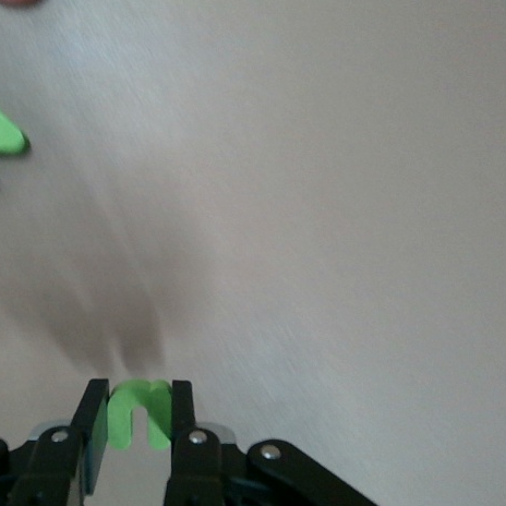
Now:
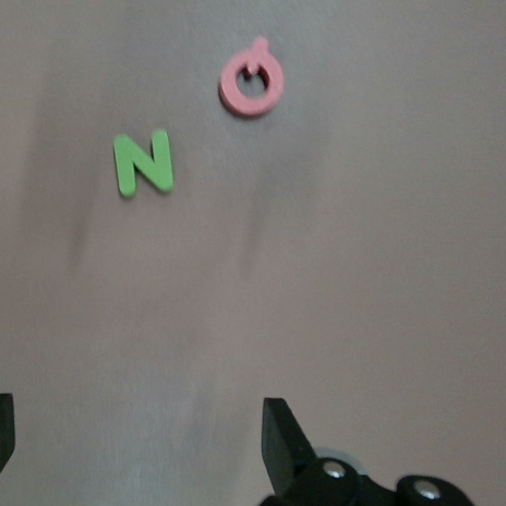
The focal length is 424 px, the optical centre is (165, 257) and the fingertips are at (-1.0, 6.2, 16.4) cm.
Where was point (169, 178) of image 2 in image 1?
[14, 132]
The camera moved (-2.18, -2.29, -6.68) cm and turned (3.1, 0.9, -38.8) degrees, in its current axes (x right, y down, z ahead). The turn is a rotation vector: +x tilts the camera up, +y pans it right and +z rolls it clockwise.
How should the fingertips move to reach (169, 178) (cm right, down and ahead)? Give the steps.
Match in image 1: (14, 132)
Lens distortion: small
With the camera's turn undone = (14, 132) rotated by (-3.1, -0.9, 38.8) degrees = (113, 87)
Shift in y = 87 - 178 = -91 px
Pixels from centre = 87 - 257 = -170 px
Depth = (focal length × move down - pixels from centre × move ahead) / shift = (424 × (-2.29) - (-170) × (-6.68)) / (-91) = (-970.96 - 1135.6) / (-91) = -2106.56 / (-91) = 23.1 cm
Right of the camera = (x - centre x) × depth / focal length = (169 - 165) × 23.1 / 424 = 0.2 cm
Down from the camera = (y - centre y) × depth / focal length = (178 - 257) × 23.1 / 424 = -4.3 cm
Offset = (right, down, depth) - fingertips = (0.2, -4.3, 23.1) - (-1.0, 6.2, 16.4) = (1.2, -10.5, 6.7) cm
Between the fingers? no
